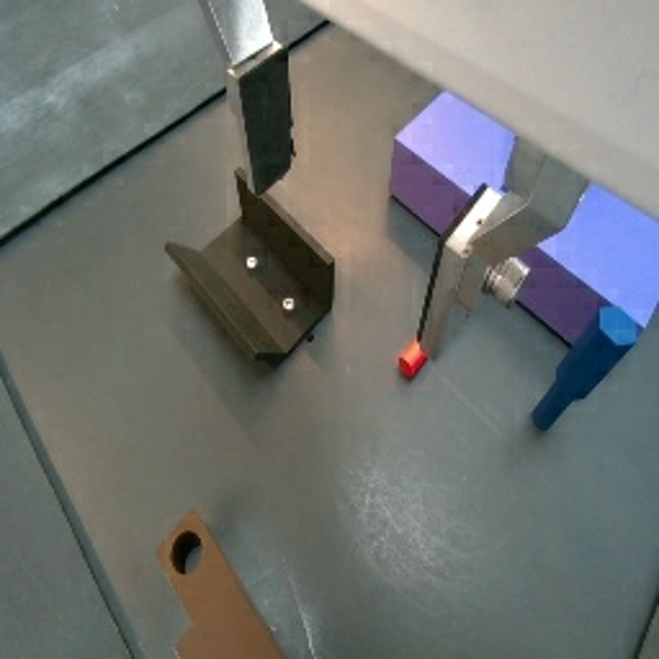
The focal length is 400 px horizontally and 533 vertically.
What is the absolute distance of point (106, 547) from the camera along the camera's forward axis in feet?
0.90

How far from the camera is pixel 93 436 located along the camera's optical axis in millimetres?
309

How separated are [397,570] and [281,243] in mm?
218

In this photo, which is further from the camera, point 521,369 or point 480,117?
point 480,117

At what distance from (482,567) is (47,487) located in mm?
305

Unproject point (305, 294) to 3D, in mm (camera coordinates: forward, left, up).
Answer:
(357, 15, 23)

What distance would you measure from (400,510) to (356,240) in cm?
19.5

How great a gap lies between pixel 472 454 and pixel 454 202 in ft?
0.54

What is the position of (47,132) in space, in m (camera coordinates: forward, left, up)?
(0.406, 0.280, 0.151)

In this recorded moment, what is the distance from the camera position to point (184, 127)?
46.7cm

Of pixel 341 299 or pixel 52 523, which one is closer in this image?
pixel 52 523

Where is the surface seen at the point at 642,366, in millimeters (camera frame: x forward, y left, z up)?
(332, -268, -24)

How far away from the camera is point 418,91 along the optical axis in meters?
0.50

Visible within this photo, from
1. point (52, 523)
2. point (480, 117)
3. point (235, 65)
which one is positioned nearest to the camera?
point (235, 65)

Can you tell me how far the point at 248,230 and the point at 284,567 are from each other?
231 mm

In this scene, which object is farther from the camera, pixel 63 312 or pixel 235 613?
pixel 63 312

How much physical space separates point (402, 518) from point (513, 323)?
0.17 m

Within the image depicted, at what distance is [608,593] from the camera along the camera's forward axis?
0.859 feet

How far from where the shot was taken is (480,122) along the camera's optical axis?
389 mm

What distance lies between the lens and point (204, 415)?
1.038ft

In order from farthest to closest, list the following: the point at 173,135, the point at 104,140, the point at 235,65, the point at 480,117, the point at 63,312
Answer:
the point at 173,135 → the point at 104,140 → the point at 480,117 → the point at 63,312 → the point at 235,65

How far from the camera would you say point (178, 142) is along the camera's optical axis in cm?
45.6

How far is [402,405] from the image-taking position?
1.047 feet
